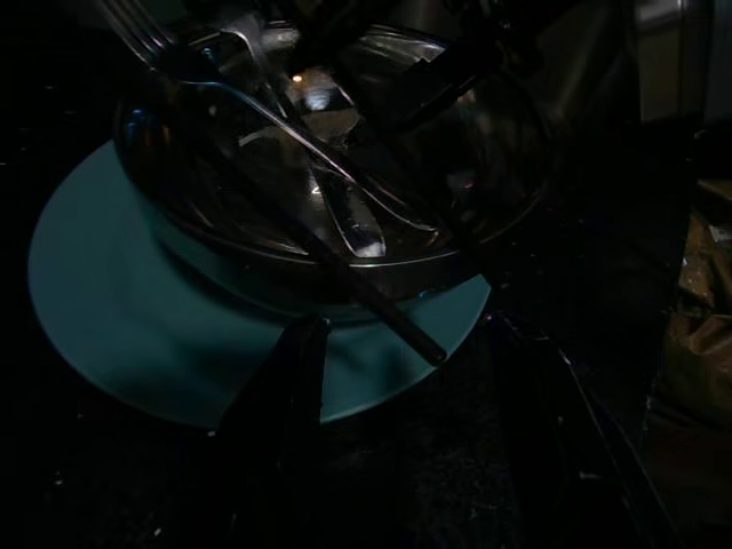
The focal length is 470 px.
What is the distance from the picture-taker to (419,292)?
16.1 centimetres

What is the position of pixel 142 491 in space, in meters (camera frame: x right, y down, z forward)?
(-0.075, 0.073, 0.154)

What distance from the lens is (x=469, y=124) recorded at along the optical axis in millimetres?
216

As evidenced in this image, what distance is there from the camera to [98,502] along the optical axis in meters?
0.151

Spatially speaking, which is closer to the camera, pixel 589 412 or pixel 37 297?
pixel 589 412

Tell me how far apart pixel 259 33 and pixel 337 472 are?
0.195 m

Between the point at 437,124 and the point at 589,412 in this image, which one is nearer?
the point at 589,412

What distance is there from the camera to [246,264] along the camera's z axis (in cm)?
14.5

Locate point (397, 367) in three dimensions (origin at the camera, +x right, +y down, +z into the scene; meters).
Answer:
(0.012, 0.037, 0.181)

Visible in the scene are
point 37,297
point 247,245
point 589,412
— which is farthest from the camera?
point 37,297

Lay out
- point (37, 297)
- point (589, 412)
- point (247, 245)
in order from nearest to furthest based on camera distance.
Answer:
point (589, 412)
point (247, 245)
point (37, 297)

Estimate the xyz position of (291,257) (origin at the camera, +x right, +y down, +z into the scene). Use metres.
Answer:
(-0.023, -0.005, 0.138)

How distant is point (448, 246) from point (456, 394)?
6.6 centimetres

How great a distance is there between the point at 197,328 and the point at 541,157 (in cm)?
15.8

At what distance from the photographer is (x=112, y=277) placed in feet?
0.674

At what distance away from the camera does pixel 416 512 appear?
155 mm

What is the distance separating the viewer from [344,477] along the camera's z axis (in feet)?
0.526

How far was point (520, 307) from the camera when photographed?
21.9 centimetres

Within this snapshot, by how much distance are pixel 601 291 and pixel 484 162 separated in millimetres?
90

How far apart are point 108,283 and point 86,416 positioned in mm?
60

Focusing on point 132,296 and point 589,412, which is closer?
point 589,412

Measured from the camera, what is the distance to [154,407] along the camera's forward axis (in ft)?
0.540

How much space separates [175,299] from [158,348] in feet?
0.085
